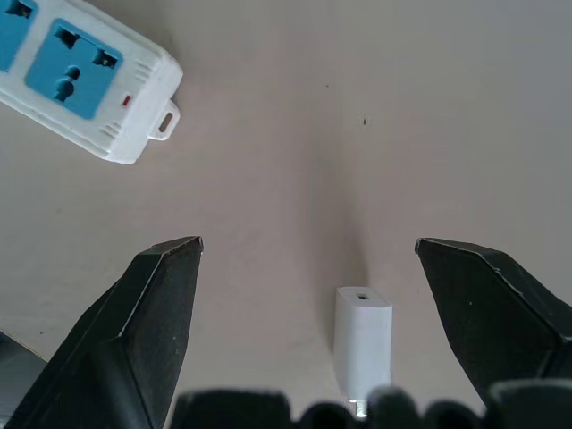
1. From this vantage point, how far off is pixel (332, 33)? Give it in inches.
~7.9 in
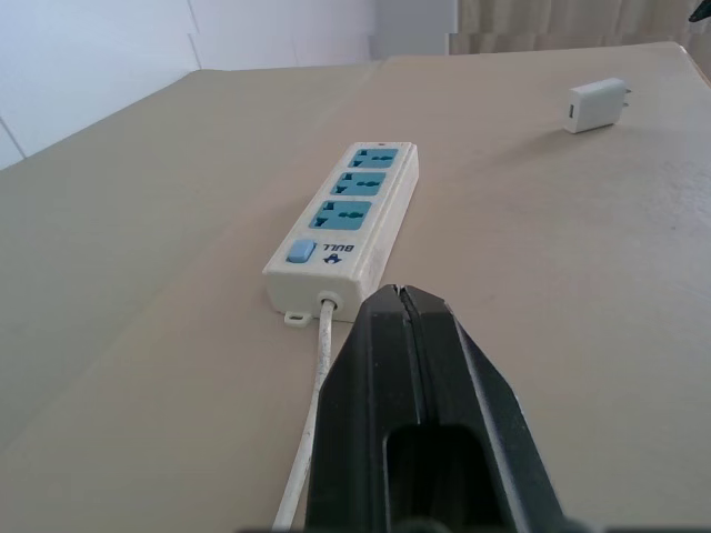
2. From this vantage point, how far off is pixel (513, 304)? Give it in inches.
~9.3 in
